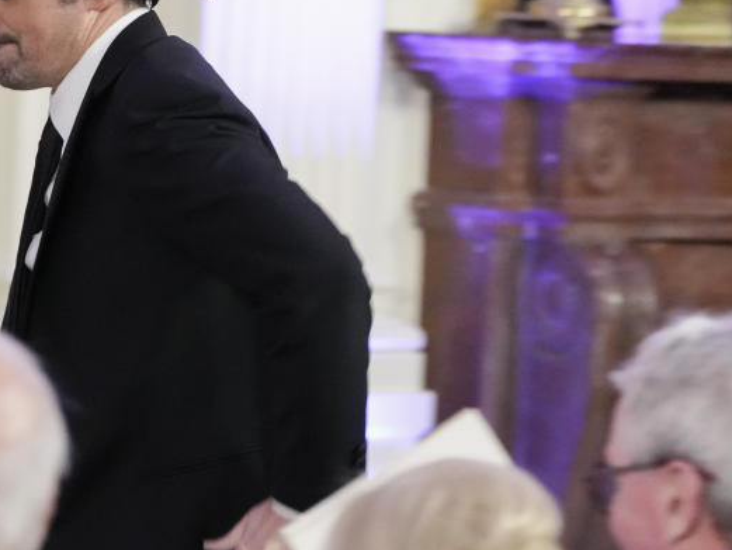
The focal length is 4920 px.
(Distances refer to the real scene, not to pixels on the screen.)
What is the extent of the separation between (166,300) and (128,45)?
380 mm

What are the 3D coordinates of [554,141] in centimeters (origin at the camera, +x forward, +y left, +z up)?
(1119, -43, 30)

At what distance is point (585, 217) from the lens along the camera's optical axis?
11176mm

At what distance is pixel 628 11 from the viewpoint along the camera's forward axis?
12878 mm

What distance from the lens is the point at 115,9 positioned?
704 cm

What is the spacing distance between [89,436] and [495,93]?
4639 mm

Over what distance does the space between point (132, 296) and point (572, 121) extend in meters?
4.44

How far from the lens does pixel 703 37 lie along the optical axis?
461 inches

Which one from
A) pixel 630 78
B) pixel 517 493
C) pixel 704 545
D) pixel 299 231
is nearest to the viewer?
pixel 517 493

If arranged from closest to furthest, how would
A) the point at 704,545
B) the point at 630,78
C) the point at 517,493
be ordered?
the point at 517,493, the point at 704,545, the point at 630,78

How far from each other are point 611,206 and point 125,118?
183 inches

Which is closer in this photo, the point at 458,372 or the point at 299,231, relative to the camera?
the point at 299,231

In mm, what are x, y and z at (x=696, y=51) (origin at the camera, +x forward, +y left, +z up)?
(11181, -748, 506)

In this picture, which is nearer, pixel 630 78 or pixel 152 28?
pixel 152 28

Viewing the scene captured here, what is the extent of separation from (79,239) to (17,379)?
9.26ft

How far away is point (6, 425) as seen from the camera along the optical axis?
3947mm

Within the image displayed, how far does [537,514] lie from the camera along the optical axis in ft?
14.4

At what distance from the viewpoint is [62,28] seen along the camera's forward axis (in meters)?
6.97

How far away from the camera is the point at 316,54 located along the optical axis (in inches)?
438

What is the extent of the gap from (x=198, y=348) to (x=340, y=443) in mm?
321

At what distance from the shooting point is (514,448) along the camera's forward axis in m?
11.4

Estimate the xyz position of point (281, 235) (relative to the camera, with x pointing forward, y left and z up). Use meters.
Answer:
(6.40, 0.11, 0.05)

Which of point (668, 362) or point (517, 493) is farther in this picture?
point (668, 362)
